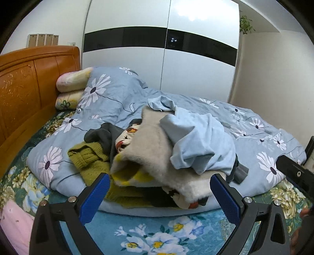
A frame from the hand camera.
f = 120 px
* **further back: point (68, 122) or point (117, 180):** point (68, 122)
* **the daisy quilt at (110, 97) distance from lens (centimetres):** 61.6
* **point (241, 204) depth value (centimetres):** 6.0
